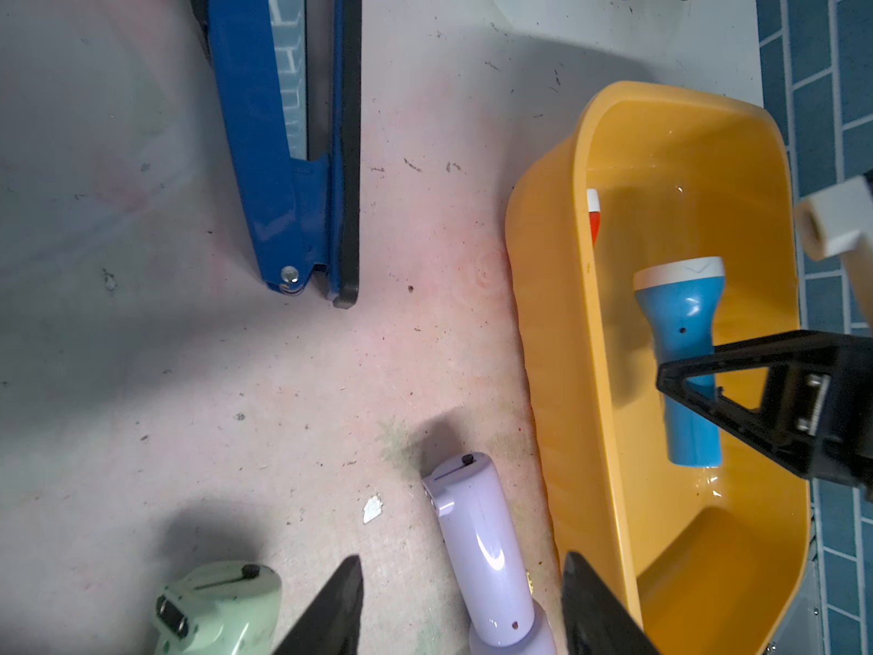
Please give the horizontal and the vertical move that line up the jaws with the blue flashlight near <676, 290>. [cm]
12.5 cm to the right; 2.0 cm up

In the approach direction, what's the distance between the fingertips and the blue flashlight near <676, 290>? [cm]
approx. 14.4 cm

